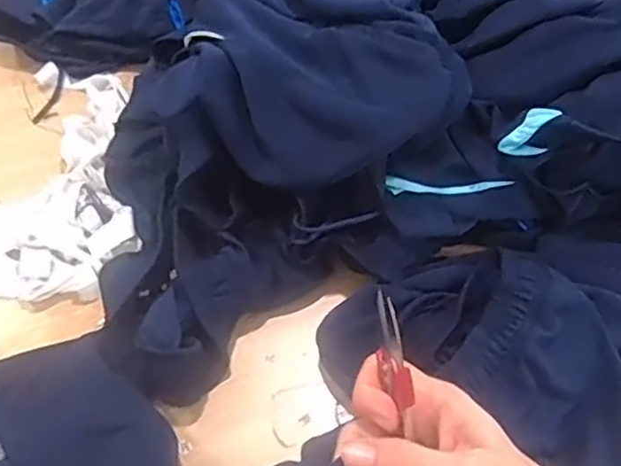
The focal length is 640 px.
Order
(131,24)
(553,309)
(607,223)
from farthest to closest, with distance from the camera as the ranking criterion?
(131,24)
(607,223)
(553,309)

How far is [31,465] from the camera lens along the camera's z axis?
515 millimetres

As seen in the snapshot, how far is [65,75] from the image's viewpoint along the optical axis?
2.431 ft

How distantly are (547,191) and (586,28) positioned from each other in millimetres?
144

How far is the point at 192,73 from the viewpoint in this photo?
1.789ft

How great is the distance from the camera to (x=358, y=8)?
50.9 centimetres

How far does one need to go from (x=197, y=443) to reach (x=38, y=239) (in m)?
0.224

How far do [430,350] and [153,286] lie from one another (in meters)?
0.250

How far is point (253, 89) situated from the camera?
20.80 inches

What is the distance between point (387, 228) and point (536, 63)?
7.26 inches

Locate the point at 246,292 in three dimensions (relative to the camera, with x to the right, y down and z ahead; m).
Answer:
(-0.050, 0.048, 0.549)

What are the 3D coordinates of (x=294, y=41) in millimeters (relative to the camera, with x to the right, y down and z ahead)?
(-12, -161, 534)

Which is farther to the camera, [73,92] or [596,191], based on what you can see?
[73,92]

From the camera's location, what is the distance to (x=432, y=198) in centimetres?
53.0

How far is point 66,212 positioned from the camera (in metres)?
0.603

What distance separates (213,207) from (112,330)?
0.127 metres

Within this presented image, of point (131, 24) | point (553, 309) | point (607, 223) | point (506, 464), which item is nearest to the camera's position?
point (506, 464)

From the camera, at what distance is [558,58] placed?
1.608 feet

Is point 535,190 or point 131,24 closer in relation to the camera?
point 535,190

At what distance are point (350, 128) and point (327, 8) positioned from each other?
10.8 centimetres

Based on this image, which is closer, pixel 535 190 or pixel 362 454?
pixel 362 454

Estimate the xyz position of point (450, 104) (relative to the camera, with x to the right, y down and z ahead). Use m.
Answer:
(0.111, -0.102, 0.492)

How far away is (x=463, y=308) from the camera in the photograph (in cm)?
50.8
